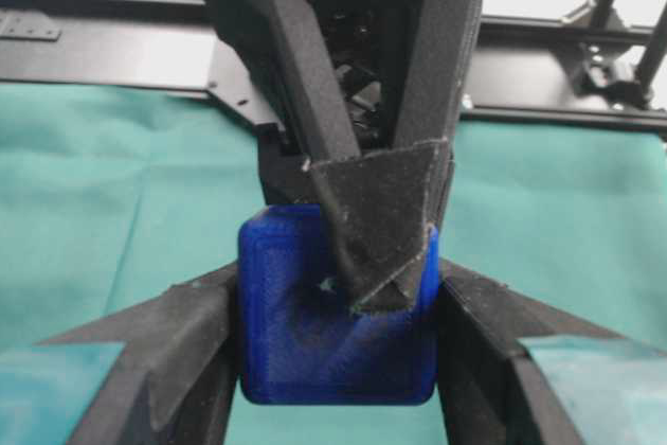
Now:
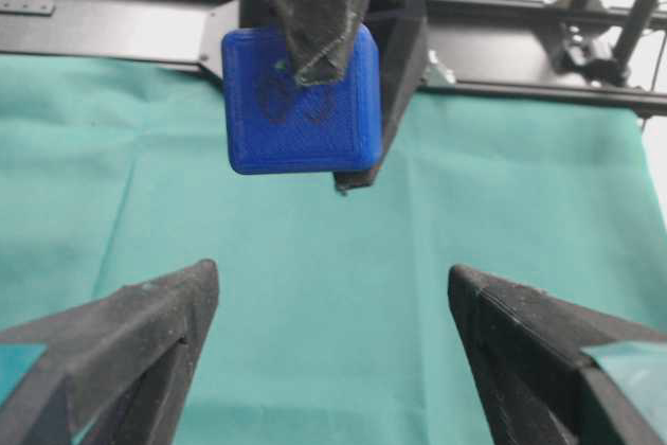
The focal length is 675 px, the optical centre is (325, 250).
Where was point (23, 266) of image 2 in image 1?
[26, 307]
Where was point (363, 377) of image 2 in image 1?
[379, 426]
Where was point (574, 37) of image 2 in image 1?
[594, 58]
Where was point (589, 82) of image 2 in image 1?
[611, 105]
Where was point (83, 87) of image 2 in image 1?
[88, 116]
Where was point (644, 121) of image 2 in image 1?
out of view
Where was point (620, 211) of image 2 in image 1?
[646, 243]
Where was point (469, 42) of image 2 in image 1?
[485, 64]
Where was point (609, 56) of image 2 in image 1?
[631, 78]
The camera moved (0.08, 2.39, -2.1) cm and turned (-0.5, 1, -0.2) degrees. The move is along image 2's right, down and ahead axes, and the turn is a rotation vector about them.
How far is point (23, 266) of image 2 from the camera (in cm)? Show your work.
In image 1: (26, 307)
Lens distortion: small
With the camera's turn undone = (26, 307) rotated by (0.5, -1, 0.2) degrees = (12, 300)
Disparity in y = 300 - 266 = 34 px
Pixels from centre = 300 - 250 = 50 px
Depth = (focal length * move down - pixels from centre * move ahead) / disparity = (675 * 2.39 - 50 * (-2.1)) / 34 = (1613.25 - (-105)) / 34 = 1718.25 / 34 = 50.5 cm
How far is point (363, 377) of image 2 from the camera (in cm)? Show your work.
In image 1: (379, 426)
Lens distortion: small
With the camera's turn undone = (379, 426) rotated by (0.5, -1, 0.2) degrees = (366, 420)
Disparity in y = 420 - 377 = 43 px
Pixels from centre = 420 - 250 = 170 px
Depth = (focal length * move down - pixels from centre * move ahead) / disparity = (675 * 2.39 - 170 * (-2.1)) / 43 = (1613.25 - (-357)) / 43 = 1970.25 / 43 = 45.8 cm
